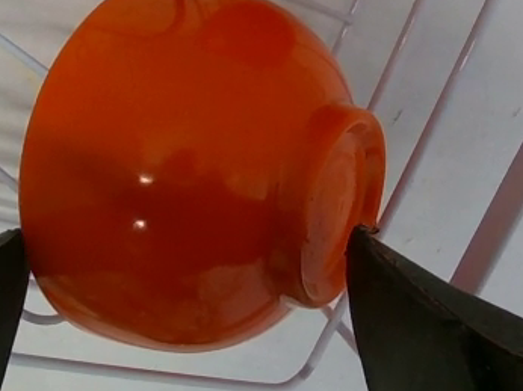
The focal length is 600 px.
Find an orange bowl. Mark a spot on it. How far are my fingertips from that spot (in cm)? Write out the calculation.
Where the fingertips would meet: pixel (184, 247), depth ≈ 14.9 cm
Orange bowl: pixel (201, 169), depth ≈ 13.0 cm
Forward = object depth − fingertip depth = 13.0 − 14.9 = -1.9 cm
Right of the fingertips ≈ 0.4 cm
Down from the fingertips ≈ -1.9 cm
Straight-line distance = √(forward² + right² + down²) = √((-1.9)² + 0.4² + (-1.9)²) = 2.7 cm
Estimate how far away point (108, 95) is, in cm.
13.3
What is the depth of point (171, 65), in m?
0.135
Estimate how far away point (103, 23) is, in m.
0.141
